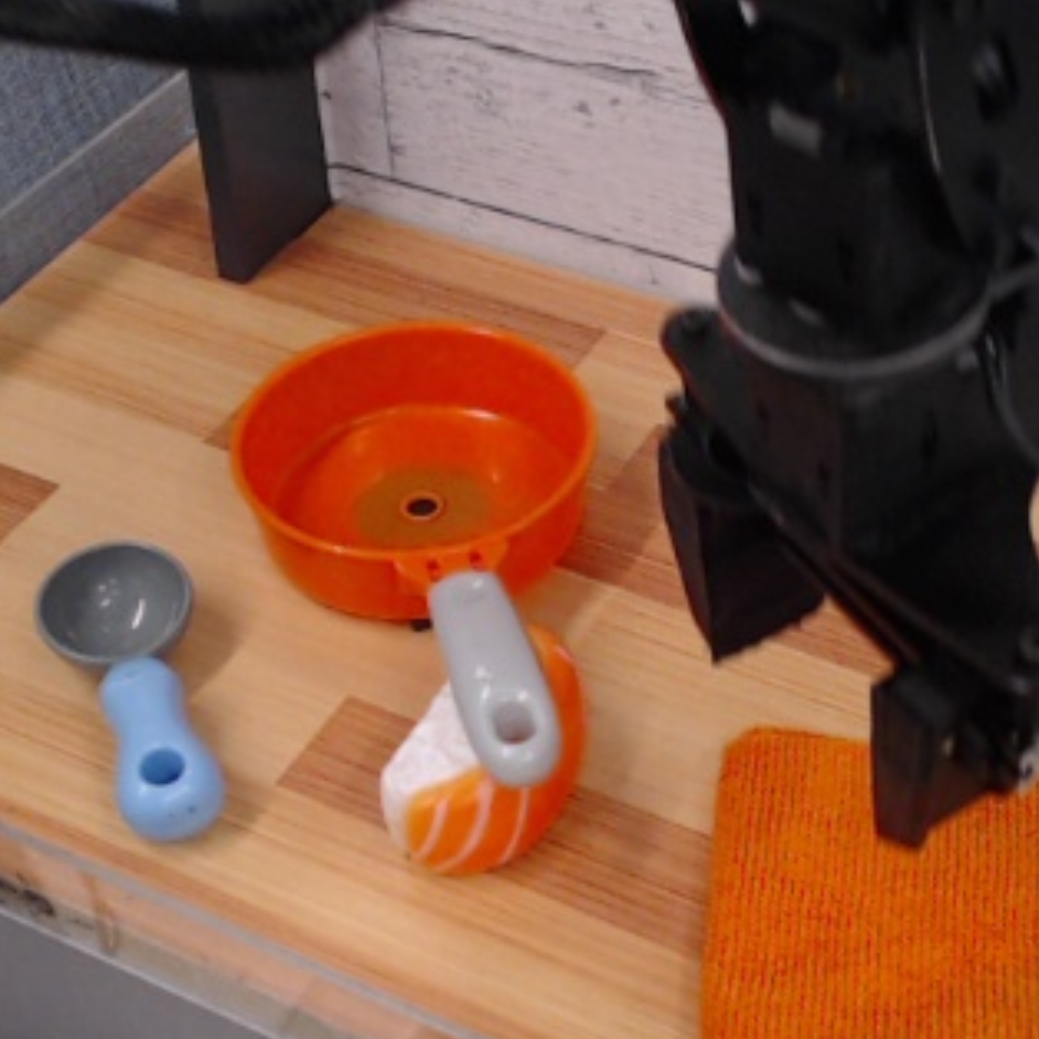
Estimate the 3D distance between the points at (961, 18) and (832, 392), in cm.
6.7
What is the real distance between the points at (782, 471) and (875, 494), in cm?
2.0
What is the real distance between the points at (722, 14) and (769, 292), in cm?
4.0
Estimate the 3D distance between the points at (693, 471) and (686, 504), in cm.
0.9
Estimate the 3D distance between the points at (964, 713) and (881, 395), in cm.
5.4
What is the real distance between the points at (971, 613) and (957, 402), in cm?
3.2
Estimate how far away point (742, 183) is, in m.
0.278
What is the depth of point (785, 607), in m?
0.390
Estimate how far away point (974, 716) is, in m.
0.316
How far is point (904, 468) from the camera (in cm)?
30.7
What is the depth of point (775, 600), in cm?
38.7
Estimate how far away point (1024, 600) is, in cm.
30.8
